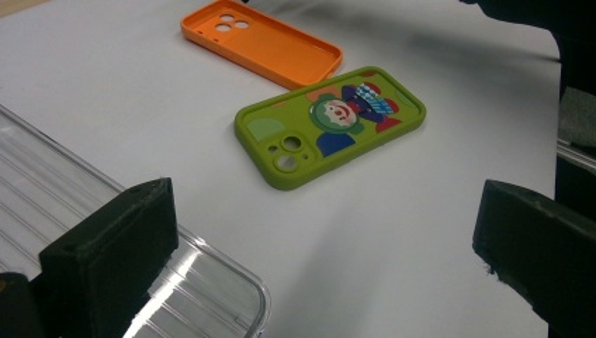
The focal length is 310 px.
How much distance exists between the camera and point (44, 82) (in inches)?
9.59

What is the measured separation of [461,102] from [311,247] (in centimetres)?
21.1

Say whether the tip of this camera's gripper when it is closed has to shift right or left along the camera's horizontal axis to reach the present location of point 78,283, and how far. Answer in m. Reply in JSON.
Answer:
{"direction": "left", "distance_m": 0.051}

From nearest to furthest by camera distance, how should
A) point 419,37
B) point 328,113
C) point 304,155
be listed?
point 304,155, point 328,113, point 419,37

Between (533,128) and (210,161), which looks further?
(533,128)

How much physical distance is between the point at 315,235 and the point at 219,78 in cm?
16.7

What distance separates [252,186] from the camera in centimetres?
20.5

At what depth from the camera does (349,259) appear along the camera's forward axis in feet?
0.593

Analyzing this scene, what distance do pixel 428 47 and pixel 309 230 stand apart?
27.1cm

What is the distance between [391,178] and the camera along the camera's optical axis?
22.2 cm

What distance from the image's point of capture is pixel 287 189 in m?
0.206

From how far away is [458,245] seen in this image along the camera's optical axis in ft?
0.639

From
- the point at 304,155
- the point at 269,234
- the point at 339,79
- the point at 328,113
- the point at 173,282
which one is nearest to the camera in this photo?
the point at 173,282

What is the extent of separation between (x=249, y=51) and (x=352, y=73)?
0.102 metres

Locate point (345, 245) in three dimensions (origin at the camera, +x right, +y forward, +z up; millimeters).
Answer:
(30, 186, -47)

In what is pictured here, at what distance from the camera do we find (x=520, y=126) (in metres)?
0.276

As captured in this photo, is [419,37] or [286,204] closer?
[286,204]

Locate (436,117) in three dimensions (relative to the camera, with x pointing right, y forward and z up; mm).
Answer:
(124, 269, 45)

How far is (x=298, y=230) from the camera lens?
0.621 feet

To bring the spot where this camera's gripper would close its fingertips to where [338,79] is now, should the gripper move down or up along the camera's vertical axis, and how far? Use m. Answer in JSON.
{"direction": "up", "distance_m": 0.084}

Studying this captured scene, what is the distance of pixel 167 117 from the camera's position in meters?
0.235

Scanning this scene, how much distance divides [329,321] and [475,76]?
29.1cm

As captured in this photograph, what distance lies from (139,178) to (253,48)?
170 mm

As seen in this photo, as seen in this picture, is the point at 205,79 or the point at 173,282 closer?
the point at 173,282

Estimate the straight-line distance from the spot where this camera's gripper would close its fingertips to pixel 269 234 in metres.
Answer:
0.085

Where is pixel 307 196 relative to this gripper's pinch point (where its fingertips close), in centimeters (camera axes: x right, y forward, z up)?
(-0.4, 9.2, -1.2)

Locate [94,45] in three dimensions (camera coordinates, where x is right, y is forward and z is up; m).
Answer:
(-0.187, 0.280, 0.114)
